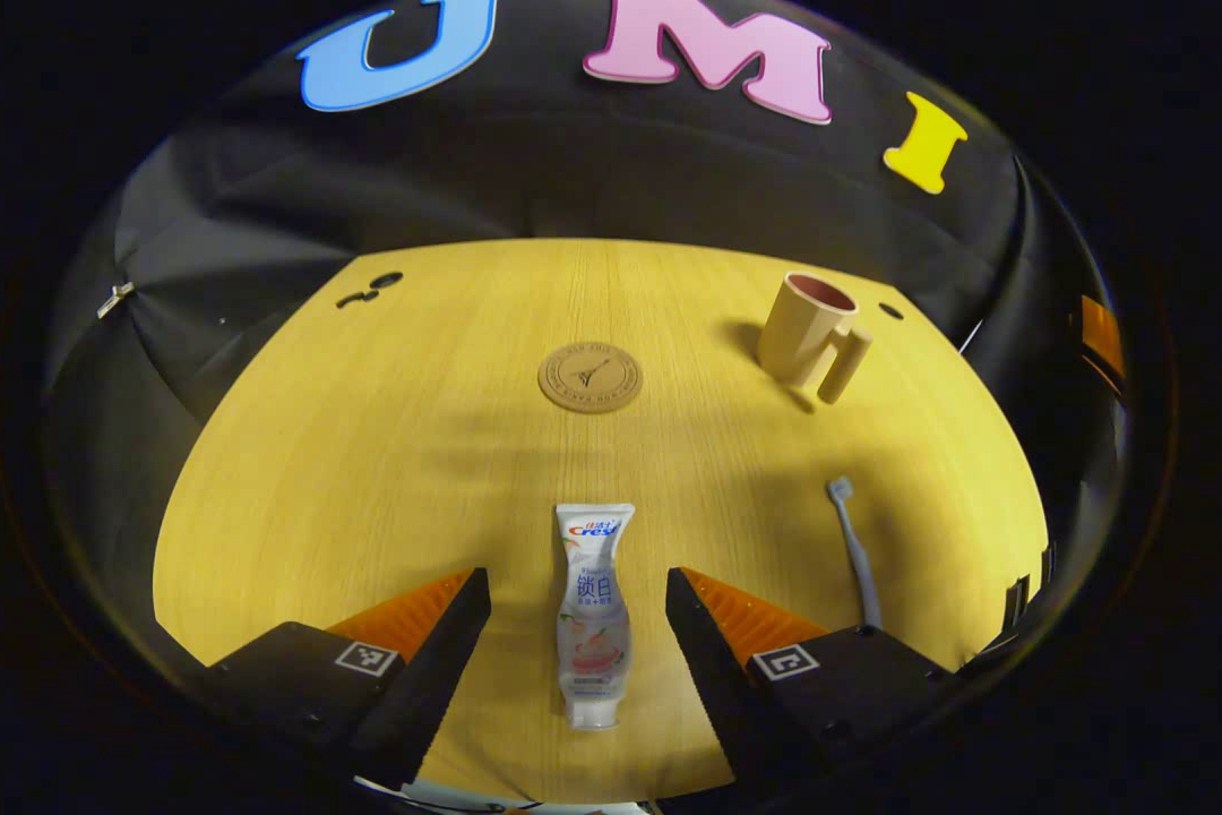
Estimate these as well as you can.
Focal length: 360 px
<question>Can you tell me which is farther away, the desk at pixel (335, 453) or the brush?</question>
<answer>The desk.</answer>
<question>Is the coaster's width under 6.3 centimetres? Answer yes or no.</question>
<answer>No.</answer>
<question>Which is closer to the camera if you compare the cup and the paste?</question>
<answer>The paste.</answer>
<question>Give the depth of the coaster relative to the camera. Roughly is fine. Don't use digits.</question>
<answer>Thirty-two centimetres.</answer>
